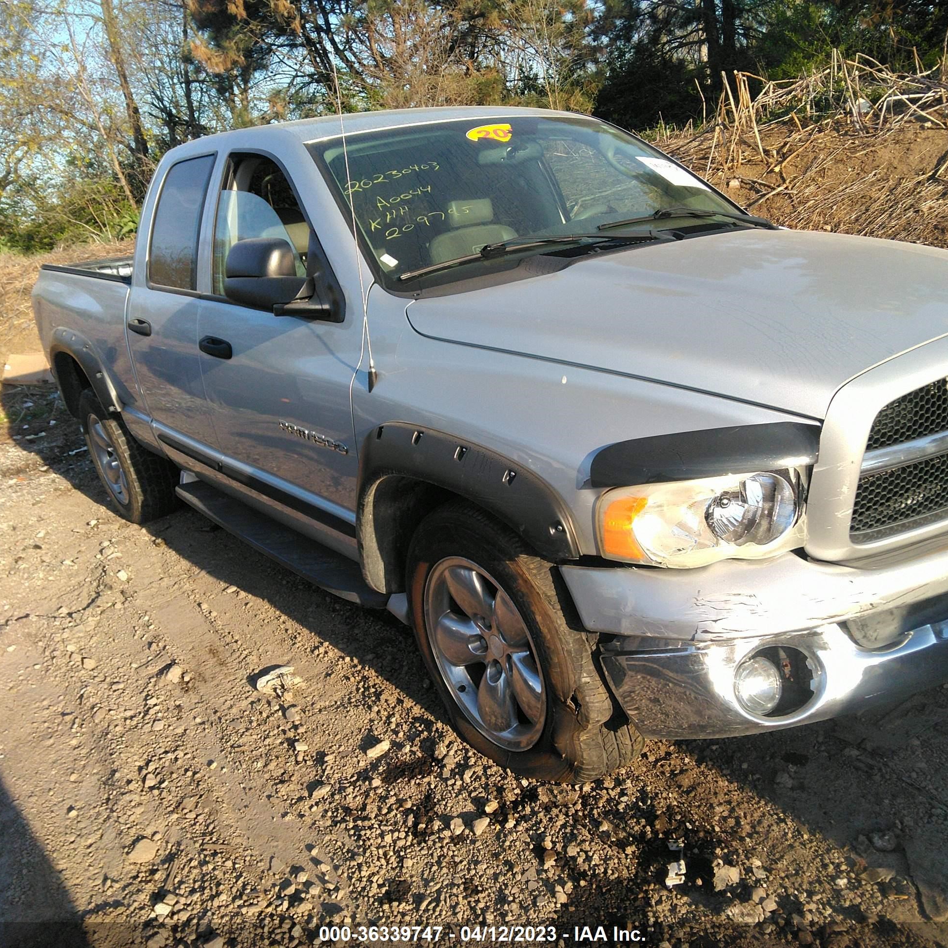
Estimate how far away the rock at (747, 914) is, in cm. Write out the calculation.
Endpoints: (724, 913), (766, 913)
Physical span ≈ 10.2 cm
Span in pixels = 766 - 724 = 42 px
Focal length ≈ 910 px
Distance from the camera = focal length × physical span / span in pixels = 910 × 10.2 / 42 = 221.0 cm
